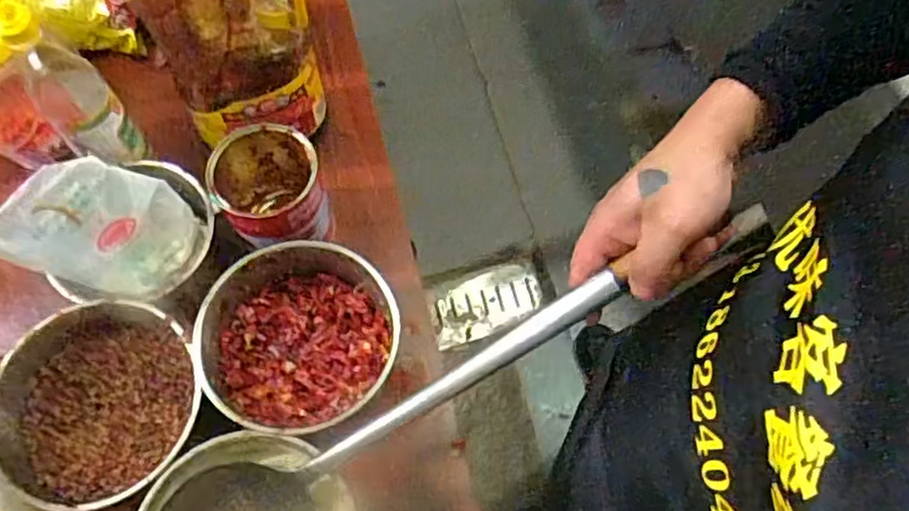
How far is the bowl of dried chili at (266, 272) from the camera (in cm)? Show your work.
Opposite edges: (192, 338), (400, 338)
True span ≈ 19.3 cm
Span in pixels = 400 - 192 = 208 px
Focal length ≈ 670 px
Distance = focal length * true span / span in pixels = 670 * 19.3 / 208 = 62.2 cm
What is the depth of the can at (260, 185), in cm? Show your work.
Opposite edges: (206, 185), (323, 186)
True span ≈ 11.9 cm
Span in pixels = sqrt((323 - 206)^2 + (186 - 185)^2) = 117 px
Distance = focal length * true span / span in pixels = 670 * 11.9 / 117 = 68.1 cm
